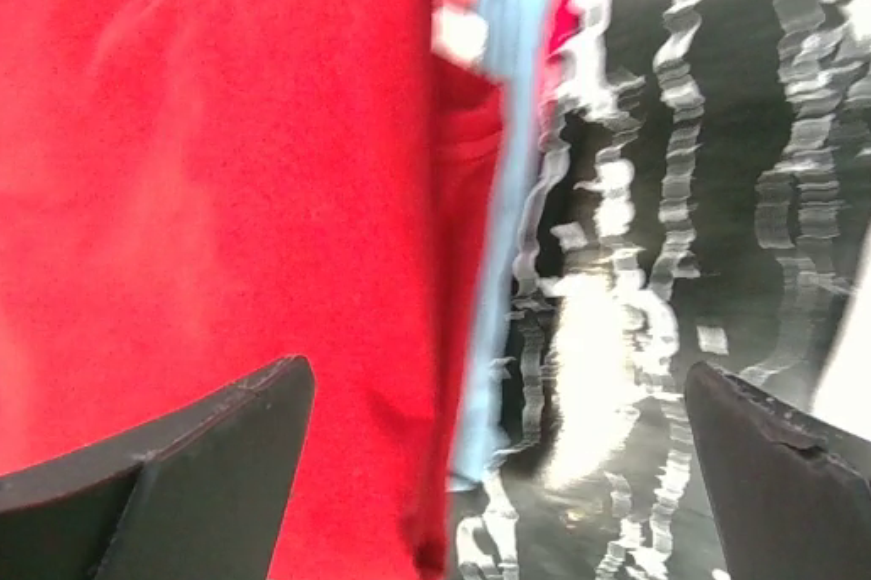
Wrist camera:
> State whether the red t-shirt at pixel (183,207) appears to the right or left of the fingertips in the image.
Left
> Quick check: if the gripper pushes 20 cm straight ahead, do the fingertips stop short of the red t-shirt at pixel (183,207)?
Nope
